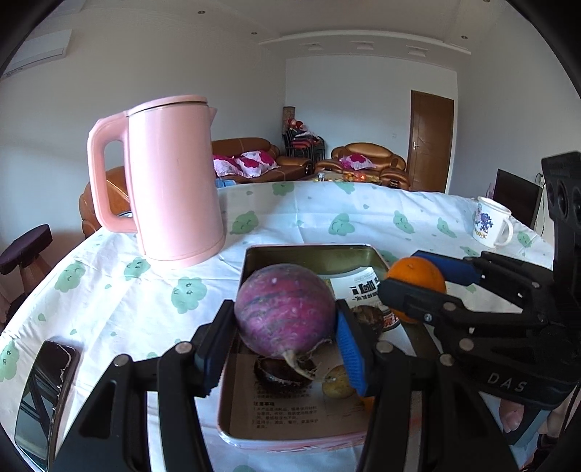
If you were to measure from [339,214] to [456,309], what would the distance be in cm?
35.1

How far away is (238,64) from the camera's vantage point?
2606mm

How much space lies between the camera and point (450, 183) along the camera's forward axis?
3.22 meters

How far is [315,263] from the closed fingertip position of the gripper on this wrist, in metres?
0.14

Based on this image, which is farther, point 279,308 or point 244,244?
point 244,244

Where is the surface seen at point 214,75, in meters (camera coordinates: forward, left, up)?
(2.336, 0.996, 2.469)

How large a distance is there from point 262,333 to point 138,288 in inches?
9.17

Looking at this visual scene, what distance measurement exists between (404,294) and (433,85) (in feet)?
15.62

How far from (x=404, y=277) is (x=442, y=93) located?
15.568 feet

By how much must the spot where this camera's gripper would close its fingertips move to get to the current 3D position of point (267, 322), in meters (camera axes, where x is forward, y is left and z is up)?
(-0.038, 0.007, 0.003)

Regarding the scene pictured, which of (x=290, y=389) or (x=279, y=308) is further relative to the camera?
(x=290, y=389)

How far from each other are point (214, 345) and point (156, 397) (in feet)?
0.41

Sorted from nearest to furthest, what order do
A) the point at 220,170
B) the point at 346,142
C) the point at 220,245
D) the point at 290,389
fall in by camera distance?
the point at 290,389, the point at 220,245, the point at 220,170, the point at 346,142

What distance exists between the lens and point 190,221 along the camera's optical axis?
0.28 m

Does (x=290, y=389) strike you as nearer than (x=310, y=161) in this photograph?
Yes

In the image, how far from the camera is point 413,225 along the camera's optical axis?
0.42 m

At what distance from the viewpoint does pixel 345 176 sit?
2.17 m

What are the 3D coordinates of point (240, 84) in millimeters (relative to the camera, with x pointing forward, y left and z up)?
(2835, 703, 2654)

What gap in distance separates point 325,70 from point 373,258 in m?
4.80

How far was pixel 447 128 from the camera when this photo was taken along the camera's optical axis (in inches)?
111.47

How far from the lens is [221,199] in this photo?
0.42m

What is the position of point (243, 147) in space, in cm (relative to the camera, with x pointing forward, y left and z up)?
(297.6, 59.2, 148.1)

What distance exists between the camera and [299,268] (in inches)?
4.40

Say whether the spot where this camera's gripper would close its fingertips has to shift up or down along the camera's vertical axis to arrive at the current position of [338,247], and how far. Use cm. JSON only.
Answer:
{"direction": "up", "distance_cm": 3.6}

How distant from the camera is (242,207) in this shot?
16.17 inches

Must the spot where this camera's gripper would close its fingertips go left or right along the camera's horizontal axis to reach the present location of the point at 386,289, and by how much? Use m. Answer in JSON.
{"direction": "right", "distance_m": 0.061}

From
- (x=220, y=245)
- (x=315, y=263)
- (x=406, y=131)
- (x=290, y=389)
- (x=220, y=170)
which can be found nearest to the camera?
(x=290, y=389)
